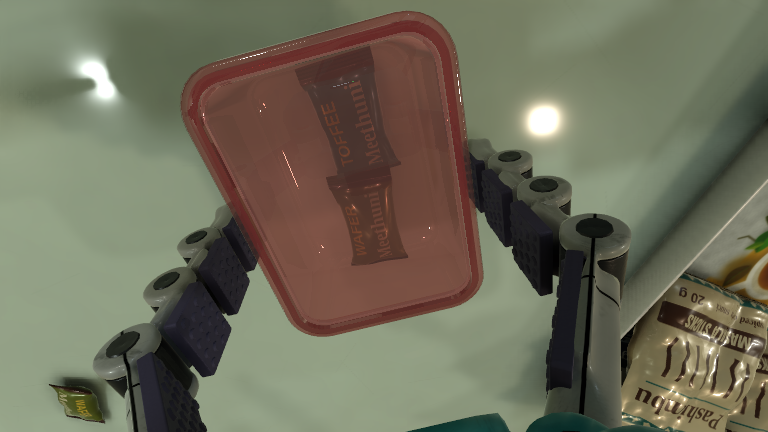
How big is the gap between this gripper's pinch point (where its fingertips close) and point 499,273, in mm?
163

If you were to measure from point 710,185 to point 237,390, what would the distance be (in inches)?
15.57

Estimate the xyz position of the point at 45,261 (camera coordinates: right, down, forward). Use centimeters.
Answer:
(-21.7, 2.9, 23.0)

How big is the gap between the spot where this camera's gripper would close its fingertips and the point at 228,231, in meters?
0.051

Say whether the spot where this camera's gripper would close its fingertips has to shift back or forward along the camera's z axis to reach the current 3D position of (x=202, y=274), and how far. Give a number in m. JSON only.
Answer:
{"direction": "back", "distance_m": 0.034}

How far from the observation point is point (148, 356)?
85 mm

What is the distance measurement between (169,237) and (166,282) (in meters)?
0.140

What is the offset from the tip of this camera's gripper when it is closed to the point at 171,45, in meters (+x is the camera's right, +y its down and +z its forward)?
(-0.093, -0.079, 0.027)

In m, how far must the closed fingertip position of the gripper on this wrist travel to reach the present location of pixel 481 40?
0.113

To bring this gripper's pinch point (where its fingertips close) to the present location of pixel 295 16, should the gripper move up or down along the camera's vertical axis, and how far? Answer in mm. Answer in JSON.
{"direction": "up", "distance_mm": 92}

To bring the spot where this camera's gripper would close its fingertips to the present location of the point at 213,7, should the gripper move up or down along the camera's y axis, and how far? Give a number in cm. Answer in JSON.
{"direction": "up", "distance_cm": 9.4}

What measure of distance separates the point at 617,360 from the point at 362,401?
311 millimetres

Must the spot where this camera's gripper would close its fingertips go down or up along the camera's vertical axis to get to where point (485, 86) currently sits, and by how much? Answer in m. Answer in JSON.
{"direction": "up", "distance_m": 0.067}

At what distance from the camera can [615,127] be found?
0.219m

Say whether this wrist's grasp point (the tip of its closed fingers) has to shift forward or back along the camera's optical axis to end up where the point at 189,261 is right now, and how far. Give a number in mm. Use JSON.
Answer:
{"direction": "back", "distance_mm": 27}

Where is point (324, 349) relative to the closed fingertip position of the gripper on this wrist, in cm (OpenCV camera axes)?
(-3.8, 11.4, 14.5)

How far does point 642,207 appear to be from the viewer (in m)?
0.251

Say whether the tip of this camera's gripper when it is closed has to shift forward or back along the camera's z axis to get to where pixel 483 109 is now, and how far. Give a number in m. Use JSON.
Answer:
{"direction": "forward", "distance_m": 0.057}

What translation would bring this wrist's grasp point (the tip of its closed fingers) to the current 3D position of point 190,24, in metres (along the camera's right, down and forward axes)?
(-0.082, -0.087, 0.023)

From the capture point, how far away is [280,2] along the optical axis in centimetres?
17.1
